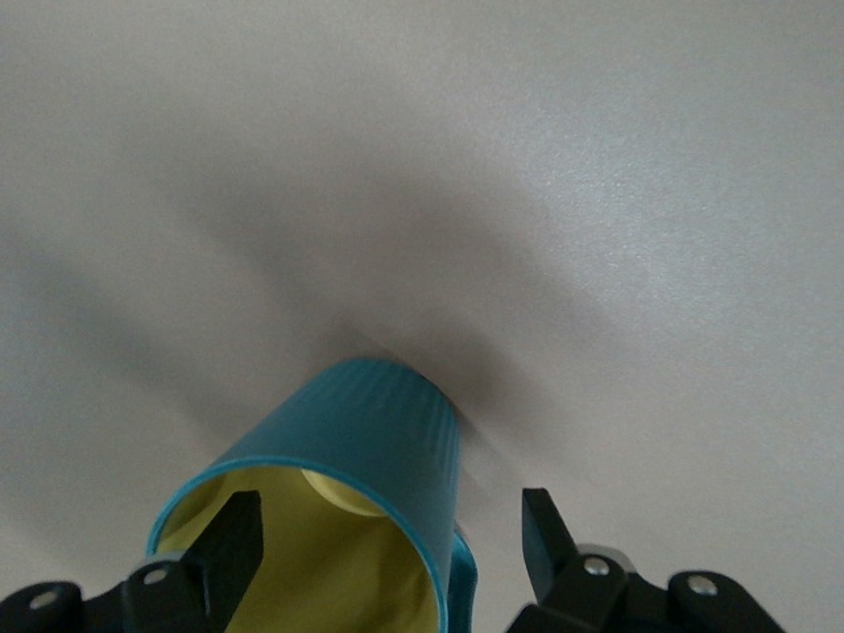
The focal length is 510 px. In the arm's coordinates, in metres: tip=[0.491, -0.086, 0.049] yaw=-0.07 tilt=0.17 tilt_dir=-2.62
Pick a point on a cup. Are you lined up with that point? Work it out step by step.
Cup: pixel (376, 442)
Going straight down, the gripper lands at: (416, 432)
Offset right in the picture ≈ -0.001 m
Offset up in the picture ≈ 0.028 m
Picture right, in the arm's axes = (cos(yaw), sin(yaw)) = (cos(-0.07), sin(-0.07)) = (0.998, -0.070)
Picture up, in the arm's axes = (-sin(yaw), cos(yaw)) = (0.070, 0.998)
Move = offset right × picture right + offset up × picture up = -0.001 × (0.998, -0.070) + 0.028 × (0.070, 0.998) = (0.001, 0.028) m
New position = tip + move = (0.491, -0.086) + (0.001, 0.028) = (0.492, -0.058) m
Distance to move = √(0.001² + 0.028²) = 0.028 m
Lined up (within 0.02 m)? 0.028 ≥ 0.02, so no
